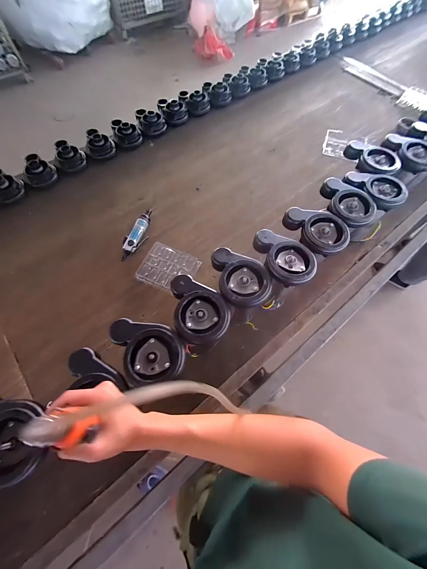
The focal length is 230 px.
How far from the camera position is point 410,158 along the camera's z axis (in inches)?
28.60

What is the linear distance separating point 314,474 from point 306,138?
1.25 meters

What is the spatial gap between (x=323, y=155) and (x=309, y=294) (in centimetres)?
70.6

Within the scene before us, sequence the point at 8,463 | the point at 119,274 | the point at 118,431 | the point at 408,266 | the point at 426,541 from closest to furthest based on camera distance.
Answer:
the point at 426,541 < the point at 118,431 < the point at 8,463 < the point at 119,274 < the point at 408,266

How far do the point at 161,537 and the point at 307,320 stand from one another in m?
1.32

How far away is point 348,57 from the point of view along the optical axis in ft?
4.60

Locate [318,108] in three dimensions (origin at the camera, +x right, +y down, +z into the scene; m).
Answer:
(0.517, -0.869, 1.129)

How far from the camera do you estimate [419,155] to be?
0.73 meters

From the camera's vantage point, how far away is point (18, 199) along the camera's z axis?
2.825 ft

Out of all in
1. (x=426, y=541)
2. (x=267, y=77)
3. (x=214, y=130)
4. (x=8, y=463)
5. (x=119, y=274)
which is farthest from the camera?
(x=267, y=77)

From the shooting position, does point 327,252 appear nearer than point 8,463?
No

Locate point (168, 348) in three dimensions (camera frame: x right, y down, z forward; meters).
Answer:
(-0.091, 0.127, 0.460)

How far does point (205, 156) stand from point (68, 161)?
555 millimetres

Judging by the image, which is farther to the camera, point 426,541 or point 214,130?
point 214,130

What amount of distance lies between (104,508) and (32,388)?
331 mm

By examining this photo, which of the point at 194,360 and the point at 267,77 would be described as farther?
the point at 267,77

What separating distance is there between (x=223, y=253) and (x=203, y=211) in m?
0.34

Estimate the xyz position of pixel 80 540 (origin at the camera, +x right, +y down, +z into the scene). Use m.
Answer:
(-0.280, 0.539, 0.482)

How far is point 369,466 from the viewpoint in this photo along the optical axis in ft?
0.78

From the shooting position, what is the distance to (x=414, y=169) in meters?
0.72

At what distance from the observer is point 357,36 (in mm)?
1481

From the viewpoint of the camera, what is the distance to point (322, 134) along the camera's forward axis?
1.09 m

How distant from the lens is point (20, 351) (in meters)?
0.60
